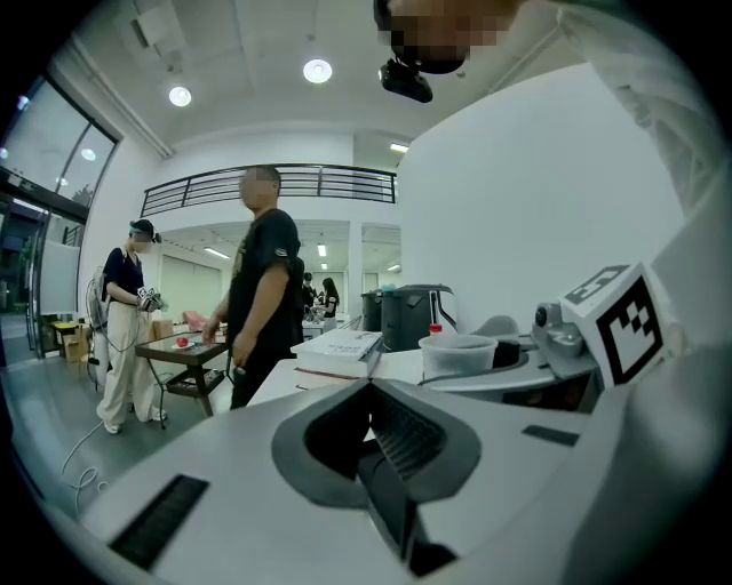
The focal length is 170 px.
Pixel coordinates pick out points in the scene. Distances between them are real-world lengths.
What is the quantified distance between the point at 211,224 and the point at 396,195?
3.710 meters

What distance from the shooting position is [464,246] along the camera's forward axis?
159.5cm

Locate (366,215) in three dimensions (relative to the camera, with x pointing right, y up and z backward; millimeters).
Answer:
(28, 1455, -3023)

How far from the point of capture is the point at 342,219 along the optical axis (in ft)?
9.630

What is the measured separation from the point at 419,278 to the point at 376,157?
13.989ft

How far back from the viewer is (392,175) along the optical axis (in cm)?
325.7

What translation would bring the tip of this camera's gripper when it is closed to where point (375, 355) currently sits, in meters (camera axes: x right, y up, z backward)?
(0.025, -0.142, -0.407)

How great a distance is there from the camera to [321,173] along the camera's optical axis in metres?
2.976

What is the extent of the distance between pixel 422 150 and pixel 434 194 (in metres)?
0.926

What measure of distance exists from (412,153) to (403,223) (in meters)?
1.275

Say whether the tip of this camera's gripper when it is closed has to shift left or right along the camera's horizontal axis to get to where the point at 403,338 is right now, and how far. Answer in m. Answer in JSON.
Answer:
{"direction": "right", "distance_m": 0.320}

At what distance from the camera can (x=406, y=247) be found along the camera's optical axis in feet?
9.457

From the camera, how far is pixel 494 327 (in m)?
1.194

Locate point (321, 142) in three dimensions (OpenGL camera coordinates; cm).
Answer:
(-98.4, 346.7, -310.7)

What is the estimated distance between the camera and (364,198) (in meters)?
3.176

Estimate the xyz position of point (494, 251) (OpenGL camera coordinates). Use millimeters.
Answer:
(1115, 358, -1252)

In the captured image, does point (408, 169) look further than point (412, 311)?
Yes

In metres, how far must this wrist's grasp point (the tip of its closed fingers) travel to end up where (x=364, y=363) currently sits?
0.278

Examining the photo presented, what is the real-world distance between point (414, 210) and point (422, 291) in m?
1.742

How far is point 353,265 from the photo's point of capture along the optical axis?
2.962 metres

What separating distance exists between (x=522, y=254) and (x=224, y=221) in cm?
415.5

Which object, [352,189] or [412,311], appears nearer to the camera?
[412,311]

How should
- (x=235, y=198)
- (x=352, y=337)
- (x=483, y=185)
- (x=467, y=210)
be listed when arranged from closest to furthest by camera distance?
(x=352, y=337) → (x=483, y=185) → (x=467, y=210) → (x=235, y=198)

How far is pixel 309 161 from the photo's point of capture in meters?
3.022

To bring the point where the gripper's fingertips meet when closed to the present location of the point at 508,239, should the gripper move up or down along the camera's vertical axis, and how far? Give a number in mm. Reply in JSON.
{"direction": "up", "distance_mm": 490}

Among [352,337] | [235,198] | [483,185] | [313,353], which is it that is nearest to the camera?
[313,353]

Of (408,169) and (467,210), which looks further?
(408,169)
